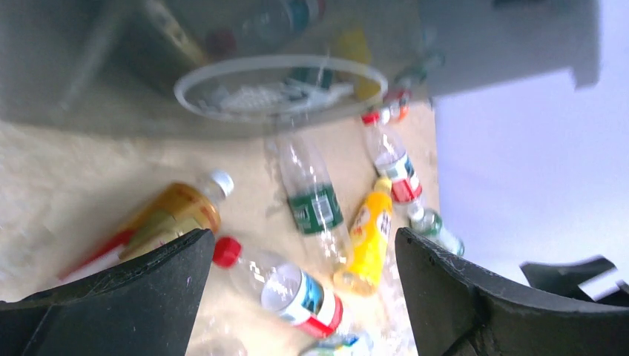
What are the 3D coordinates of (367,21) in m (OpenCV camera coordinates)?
(0.018, -0.059, 0.118)

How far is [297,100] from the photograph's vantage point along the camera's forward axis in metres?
0.207

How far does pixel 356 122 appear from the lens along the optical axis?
60.0 cm

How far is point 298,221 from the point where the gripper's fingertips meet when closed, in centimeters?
29.2

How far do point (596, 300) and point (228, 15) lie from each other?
0.539 metres

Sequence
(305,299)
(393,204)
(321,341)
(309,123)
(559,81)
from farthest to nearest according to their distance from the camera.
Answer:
(559,81)
(393,204)
(321,341)
(305,299)
(309,123)

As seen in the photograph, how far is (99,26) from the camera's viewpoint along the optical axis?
4.47 inches

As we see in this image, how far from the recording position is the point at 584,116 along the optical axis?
0.699 metres

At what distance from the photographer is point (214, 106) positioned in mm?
211

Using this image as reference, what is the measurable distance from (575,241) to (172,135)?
0.804 m

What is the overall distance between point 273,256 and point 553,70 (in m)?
0.315

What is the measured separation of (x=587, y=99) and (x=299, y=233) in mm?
715

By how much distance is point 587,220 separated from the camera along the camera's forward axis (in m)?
0.669

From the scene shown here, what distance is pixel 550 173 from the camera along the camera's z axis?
28.53 inches

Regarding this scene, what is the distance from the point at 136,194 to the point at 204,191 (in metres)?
0.065

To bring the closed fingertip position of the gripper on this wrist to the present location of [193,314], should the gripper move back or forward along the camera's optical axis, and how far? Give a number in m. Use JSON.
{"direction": "back", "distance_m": 0.022}

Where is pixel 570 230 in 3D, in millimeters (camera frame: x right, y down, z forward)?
(546, 106, 686)

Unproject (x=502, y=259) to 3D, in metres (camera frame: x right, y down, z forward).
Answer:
(0.444, 0.188, 0.767)

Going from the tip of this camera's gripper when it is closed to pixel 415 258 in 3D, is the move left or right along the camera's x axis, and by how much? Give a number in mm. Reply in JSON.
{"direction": "right", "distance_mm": 43}

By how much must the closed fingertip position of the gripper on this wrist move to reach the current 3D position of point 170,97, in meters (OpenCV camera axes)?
(-0.081, -0.074, 0.041)

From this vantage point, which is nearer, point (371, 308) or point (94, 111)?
point (94, 111)

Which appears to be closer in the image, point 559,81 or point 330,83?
point 330,83

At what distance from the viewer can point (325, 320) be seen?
0.398 metres

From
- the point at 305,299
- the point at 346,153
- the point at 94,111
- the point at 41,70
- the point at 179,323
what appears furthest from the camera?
the point at 346,153

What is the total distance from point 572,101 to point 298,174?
69.0 centimetres

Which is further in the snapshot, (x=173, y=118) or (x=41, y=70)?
(x=173, y=118)

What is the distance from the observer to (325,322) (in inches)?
15.66
